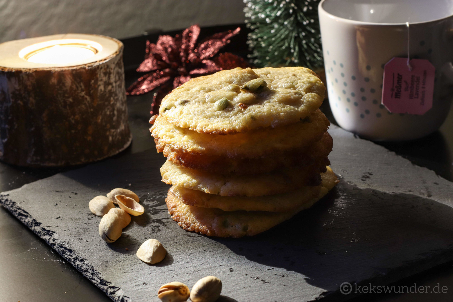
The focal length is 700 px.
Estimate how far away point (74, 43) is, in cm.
40.8
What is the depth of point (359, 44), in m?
0.382
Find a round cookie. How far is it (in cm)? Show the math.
Position in the image: (241, 140)
Opposite edges: (155, 142), (326, 129)
Size in pixels = √((326 − 155)² + (142 − 129)²) = 171 px
Actual size ≈ 7.7 cm
Depth = focal length × actual size ÷ size in pixels = 700 × 7.7 ÷ 171 = 31.5 cm
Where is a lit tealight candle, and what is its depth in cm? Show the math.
Position in the image: (61, 51)
Opposite edges: (19, 54), (102, 48)
Size in pixels = √((102 − 19)² + (54 − 48)²) = 83 px
Actual size ≈ 4.7 cm
Depth = focal length × actual size ÷ size in pixels = 700 × 4.7 ÷ 83 = 39.6 cm
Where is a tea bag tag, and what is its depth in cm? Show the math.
Position in the image: (408, 86)
Opposite edges: (406, 113), (410, 60)
Size in pixels = √((410 − 406)² + (113 − 60)²) = 53 px
Actual size ≈ 2.9 cm
Depth = focal length × actual size ÷ size in pixels = 700 × 2.9 ÷ 53 = 38.3 cm
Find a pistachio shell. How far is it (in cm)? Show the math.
Position in the image: (122, 193)
Opposite edges: (107, 194), (138, 196)
Size in pixels = √((138 − 107)² + (196 − 194)²) = 31 px
Actual size ≈ 1.6 cm
Depth = focal length × actual size ÷ size in pixels = 700 × 1.6 ÷ 31 = 36.1 cm
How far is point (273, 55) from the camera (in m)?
0.465
